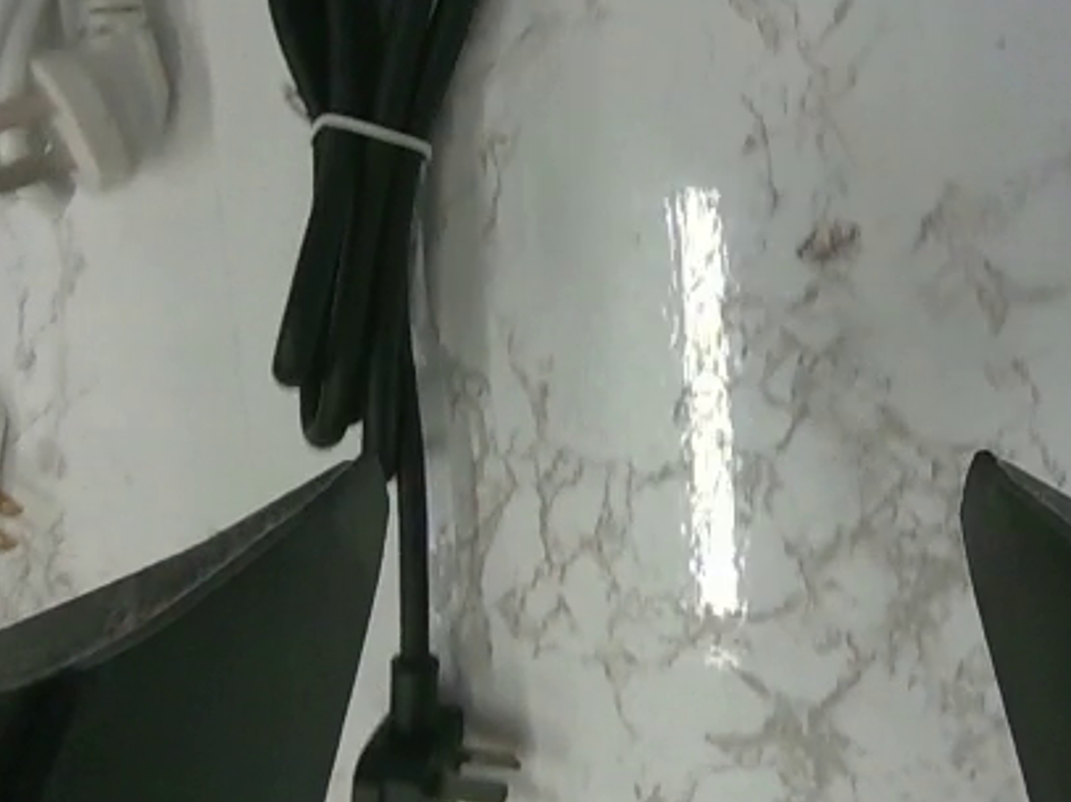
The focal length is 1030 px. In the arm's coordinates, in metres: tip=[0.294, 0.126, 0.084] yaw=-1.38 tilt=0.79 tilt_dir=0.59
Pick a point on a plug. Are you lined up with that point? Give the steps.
Plug: pixel (417, 798)
Where the gripper would land if lowered vertically: (802, 395)
Offset right in the picture ≈ -0.083 m
Offset up in the picture ≈ -0.095 m
Picture right, in the arm's axes = (cos(yaw), sin(yaw)) = (cos(-1.38), sin(-1.38)) = (0.190, -0.982)
Picture up, in the arm's axes = (-sin(yaw), cos(yaw)) = (0.982, 0.190)
Move = offset right * picture right + offset up * picture up = -0.083 * (0.190, -0.982) + (-0.095) * (0.982, 0.190) = (-0.109, 0.063) m
New position = tip + move = (0.294, 0.126) + (-0.109, 0.063) = (0.185, 0.189) m
Distance to move = sqrt((-0.109)^2 + 0.063^2) = 0.126 m
Lined up (within 0.02 m)? 0.126 >= 0.02, so no
